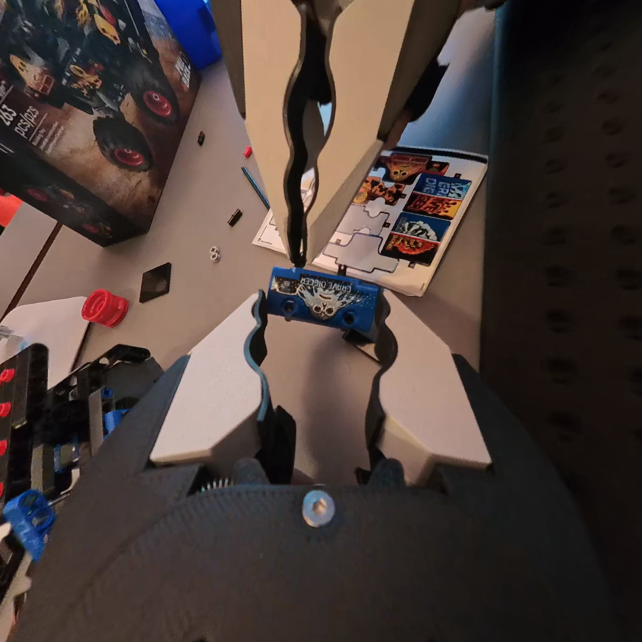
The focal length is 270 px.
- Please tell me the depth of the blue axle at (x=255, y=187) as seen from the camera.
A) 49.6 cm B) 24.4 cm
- B
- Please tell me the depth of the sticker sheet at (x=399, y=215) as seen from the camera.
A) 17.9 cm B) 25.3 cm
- A
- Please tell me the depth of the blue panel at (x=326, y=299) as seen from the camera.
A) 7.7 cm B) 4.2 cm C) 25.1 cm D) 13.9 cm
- D
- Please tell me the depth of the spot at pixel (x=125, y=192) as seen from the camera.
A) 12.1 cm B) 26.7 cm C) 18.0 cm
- B
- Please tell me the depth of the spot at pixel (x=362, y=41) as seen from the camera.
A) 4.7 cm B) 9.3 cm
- B
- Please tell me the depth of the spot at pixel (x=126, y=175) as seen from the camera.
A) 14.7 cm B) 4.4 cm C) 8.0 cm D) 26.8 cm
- D
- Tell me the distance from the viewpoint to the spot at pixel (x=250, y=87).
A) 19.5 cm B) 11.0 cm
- B
